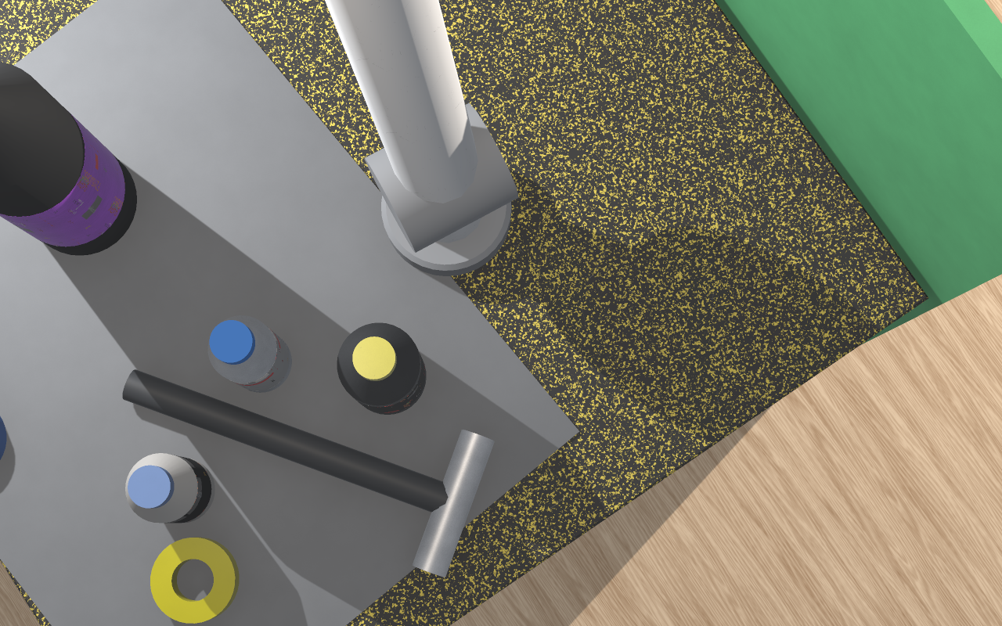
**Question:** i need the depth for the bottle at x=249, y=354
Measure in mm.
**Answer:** 1077 mm

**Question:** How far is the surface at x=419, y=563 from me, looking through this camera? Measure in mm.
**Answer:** 1165 mm

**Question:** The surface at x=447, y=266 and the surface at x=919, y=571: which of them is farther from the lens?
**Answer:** the surface at x=919, y=571

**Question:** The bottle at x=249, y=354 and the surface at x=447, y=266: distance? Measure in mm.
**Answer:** 185 mm

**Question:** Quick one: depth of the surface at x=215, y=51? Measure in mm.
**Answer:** 1245 mm

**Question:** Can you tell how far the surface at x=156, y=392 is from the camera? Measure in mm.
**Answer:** 1181 mm

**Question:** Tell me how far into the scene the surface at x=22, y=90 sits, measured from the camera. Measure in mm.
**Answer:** 982 mm

